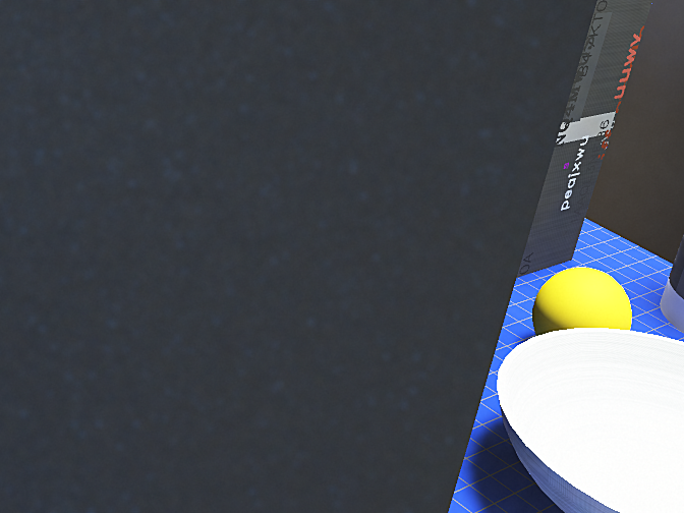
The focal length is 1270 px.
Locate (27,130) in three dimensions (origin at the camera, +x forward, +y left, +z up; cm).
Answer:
(27.3, 6.8, 2.7)

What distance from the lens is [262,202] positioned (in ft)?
0.874

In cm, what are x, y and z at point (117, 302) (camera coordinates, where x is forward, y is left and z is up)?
(28.5, 5.1, -1.0)

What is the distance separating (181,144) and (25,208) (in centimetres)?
4.2

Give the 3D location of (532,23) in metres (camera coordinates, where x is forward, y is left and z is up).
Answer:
(0.239, -0.036, 0.043)

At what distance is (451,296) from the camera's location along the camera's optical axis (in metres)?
0.265

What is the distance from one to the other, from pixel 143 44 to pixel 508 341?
0.345 metres

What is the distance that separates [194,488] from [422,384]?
0.064m

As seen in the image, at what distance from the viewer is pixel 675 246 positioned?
0.929 m

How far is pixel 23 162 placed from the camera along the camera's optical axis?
0.905ft

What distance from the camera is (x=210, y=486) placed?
0.299 meters

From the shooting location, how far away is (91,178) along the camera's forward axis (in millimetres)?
274

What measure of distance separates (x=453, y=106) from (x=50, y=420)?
126mm

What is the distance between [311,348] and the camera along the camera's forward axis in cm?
27.8

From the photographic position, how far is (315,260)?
0.883 feet

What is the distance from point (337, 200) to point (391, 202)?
11 mm

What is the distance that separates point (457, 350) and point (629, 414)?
268mm

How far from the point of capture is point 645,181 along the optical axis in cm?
93.6
